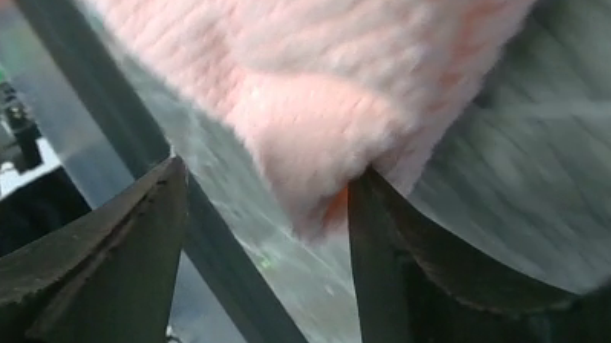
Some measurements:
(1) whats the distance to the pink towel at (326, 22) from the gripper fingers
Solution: Something like 54mm.
